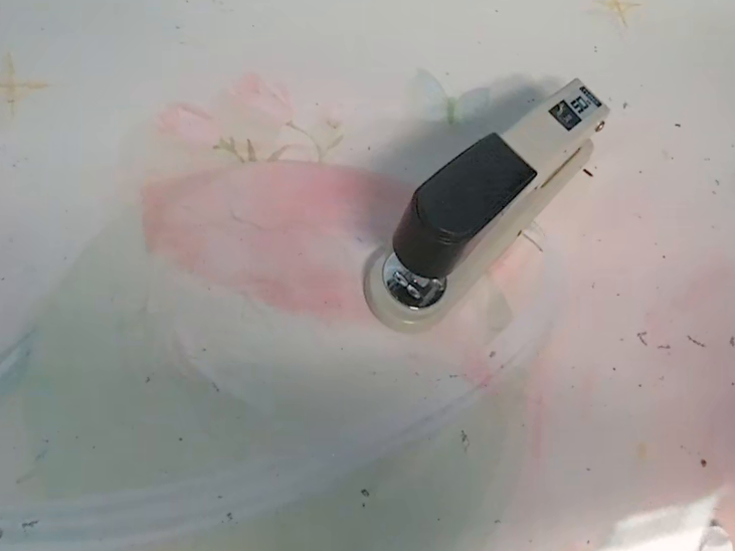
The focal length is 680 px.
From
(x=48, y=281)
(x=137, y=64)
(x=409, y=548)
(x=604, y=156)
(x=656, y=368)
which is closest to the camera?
(x=409, y=548)

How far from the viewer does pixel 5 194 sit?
295 mm

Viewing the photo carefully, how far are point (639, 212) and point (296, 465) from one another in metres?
0.216

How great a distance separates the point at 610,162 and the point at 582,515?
0.596 feet

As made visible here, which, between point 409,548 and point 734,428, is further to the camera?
point 734,428

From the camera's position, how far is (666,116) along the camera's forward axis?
38.1 centimetres

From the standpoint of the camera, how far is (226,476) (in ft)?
0.841

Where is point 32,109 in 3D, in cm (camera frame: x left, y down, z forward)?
(13.3, -6.1, 31.5)

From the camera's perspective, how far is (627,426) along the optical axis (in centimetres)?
28.9

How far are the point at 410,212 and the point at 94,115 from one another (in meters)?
0.148

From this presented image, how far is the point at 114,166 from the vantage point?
308 mm

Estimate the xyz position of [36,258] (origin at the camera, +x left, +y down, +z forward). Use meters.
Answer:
(0.122, -0.003, 0.285)

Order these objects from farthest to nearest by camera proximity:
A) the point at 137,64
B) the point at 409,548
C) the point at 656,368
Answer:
the point at 137,64
the point at 656,368
the point at 409,548

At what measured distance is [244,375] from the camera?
0.901 feet

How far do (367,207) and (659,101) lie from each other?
194mm

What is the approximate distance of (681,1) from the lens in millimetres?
428

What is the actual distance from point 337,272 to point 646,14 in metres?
0.265

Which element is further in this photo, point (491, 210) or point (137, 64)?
point (137, 64)

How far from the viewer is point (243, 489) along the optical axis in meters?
0.254

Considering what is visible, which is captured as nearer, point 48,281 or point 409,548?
point 409,548

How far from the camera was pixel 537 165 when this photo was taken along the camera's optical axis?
28.3 centimetres

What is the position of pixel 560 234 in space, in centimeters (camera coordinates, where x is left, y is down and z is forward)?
(-9.8, -1.8, 33.1)

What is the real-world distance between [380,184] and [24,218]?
0.143m
